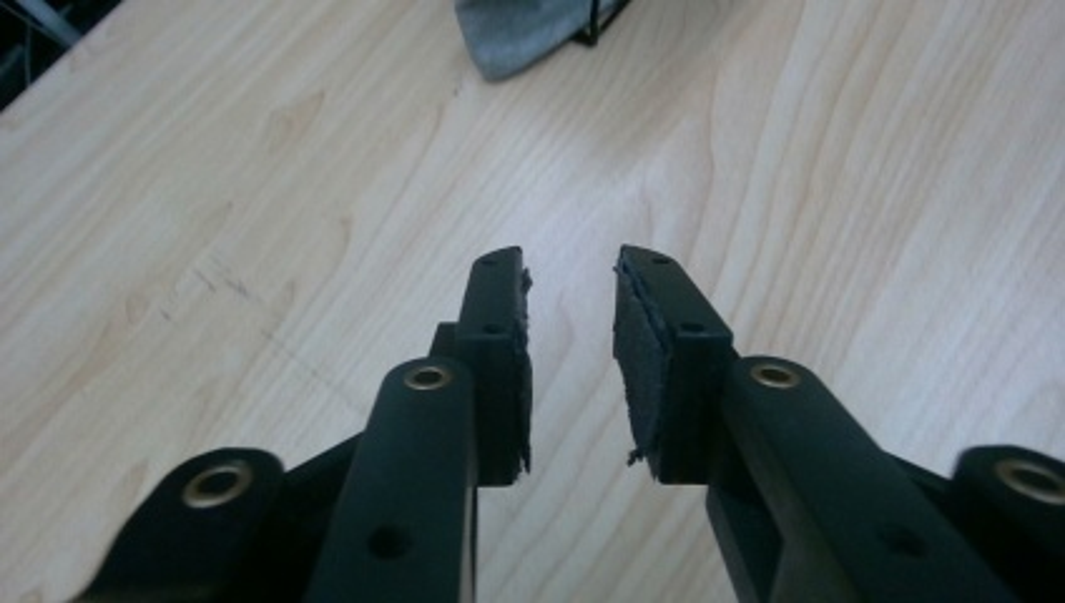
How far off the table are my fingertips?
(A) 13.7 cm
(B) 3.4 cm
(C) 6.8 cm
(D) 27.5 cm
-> (C)
